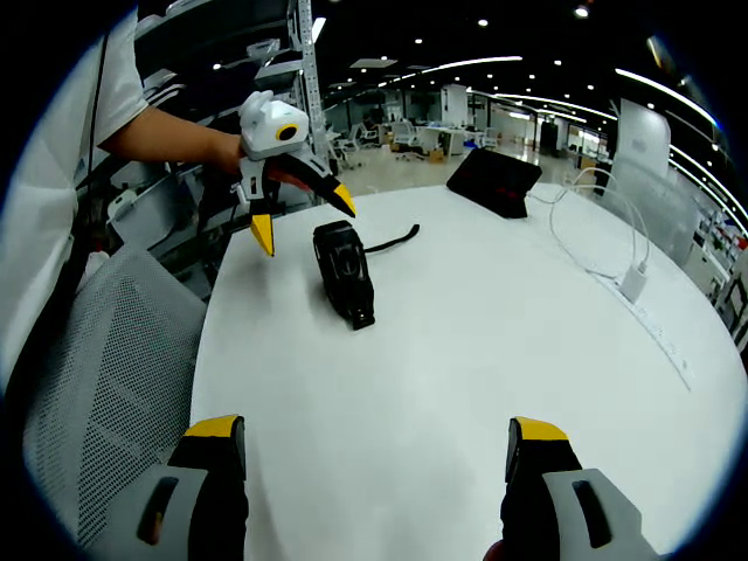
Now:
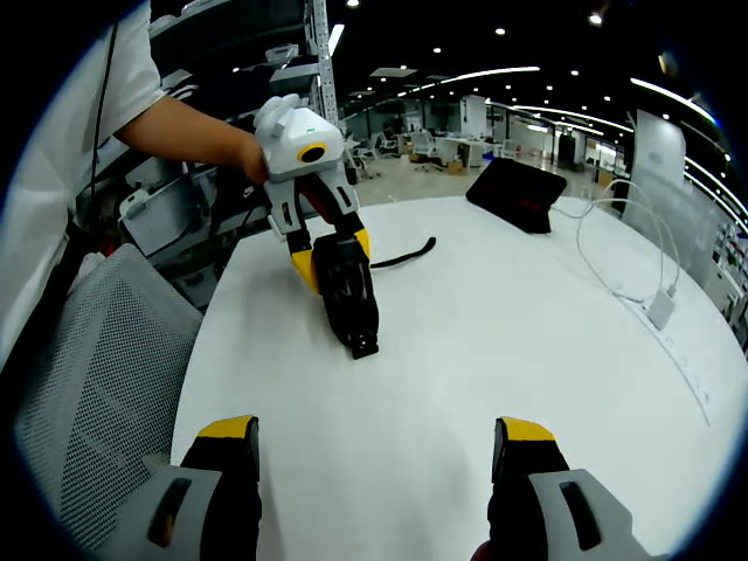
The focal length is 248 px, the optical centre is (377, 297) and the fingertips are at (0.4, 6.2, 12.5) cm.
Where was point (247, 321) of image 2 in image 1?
[251, 309]
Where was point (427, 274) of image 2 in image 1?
[412, 258]
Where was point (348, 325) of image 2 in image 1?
[348, 301]
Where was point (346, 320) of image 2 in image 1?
[346, 297]
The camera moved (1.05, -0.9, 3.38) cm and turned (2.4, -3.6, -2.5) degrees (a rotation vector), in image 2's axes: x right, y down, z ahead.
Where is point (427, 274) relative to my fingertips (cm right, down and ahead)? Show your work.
In image 1: (412, 258)
Lens distortion: small
Without the rotation = (412, 258) rotated by (-2.4, 3.6, 2.5) degrees = (429, 270)
Parallax in y = 270 − 274 = -4 px, too small to triangulate
Depth by eye ≈ 30.9 cm
Right of the camera = (x − centre x) × depth / focal length = (427 − 377) × 30.9 / 248 = 6.2 cm
Down from the camera = (y − centre y) × depth / focal length = (274 − 297) × 30.9 / 248 = -2.9 cm
From the fingertips = (right, down, depth) − fingertips = (6.2, -2.9, 30.9) − (0.4, 6.2, 12.5) = (5.8, -9.1, 18.4) cm
Between the fingers? no
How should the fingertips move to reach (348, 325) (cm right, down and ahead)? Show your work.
In image 1: (348, 301)
Lens distortion: small
Without the rotation = (348, 301) rotated by (-2.4, 3.6, 2.5) degrees = (363, 310)
Parallax in x = 363 − 348 = 15 px
Pixels from centre = 363 − 377 = -14 px
Depth = (focal length × move right − pixels from centre × move ahead) / parallax = (248 × 1.05 − (-14) × 3.38) / 15 = (260.4 − (-47.32)) / 15 = 307.72 / 15 = 20.5 cm
Right of the camera = (x − centre x) × depth / focal length = (348 − 377) × 20.5 / 248 = -2.4 cm
Down from the camera = (y − centre y) × depth / focal length = (325 − 297) × 20.5 / 248 = 2.3 cm
From the fingertips = (right, down, depth) − fingertips = (-2.4, 2.3, 20.5) − (0.4, 6.2, 12.5) = (-2.8, -3.9, 8.0) cm
Between the fingers? no
